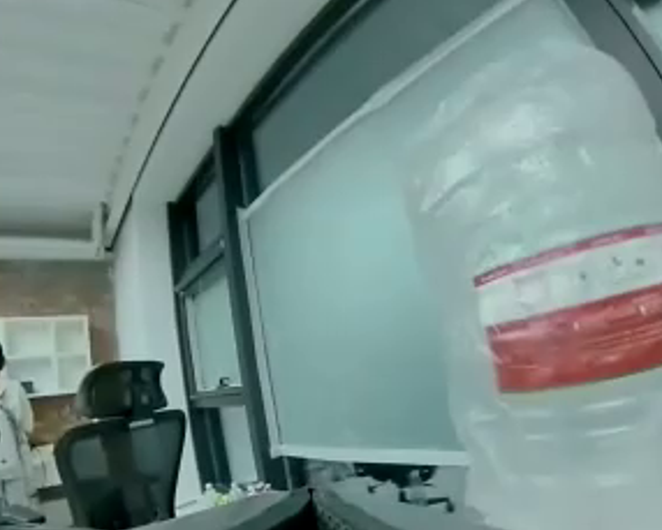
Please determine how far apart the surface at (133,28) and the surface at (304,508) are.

Approximately 7.0 ft.

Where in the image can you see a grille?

Grille not visible.

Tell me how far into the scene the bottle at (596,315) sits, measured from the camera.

Approximately 0.7 ft.

